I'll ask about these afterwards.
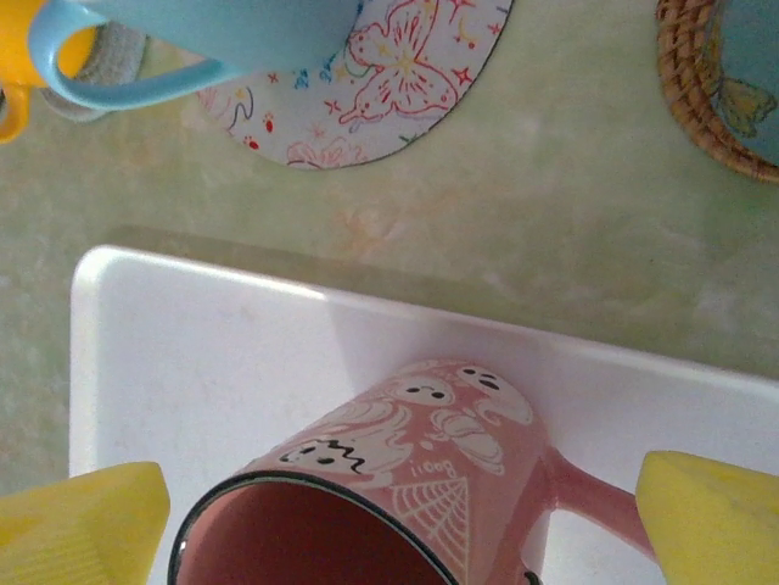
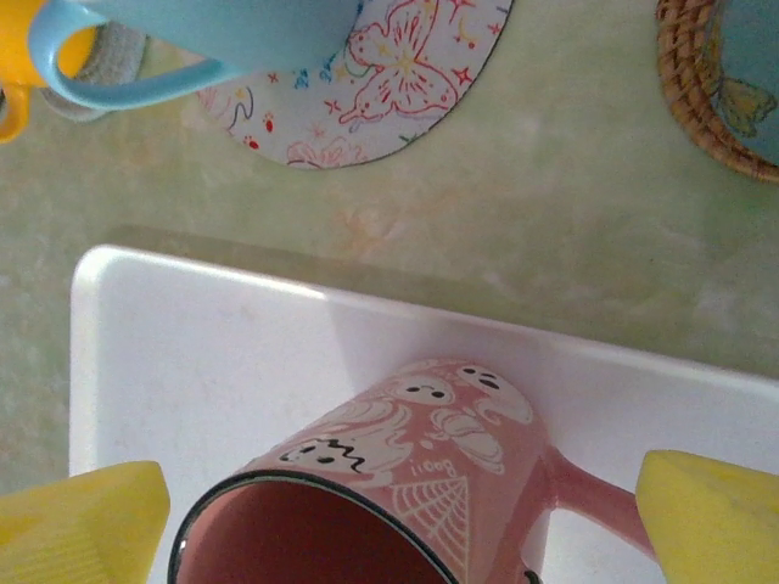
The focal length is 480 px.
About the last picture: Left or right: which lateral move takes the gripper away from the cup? Right.
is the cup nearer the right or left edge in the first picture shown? Left.
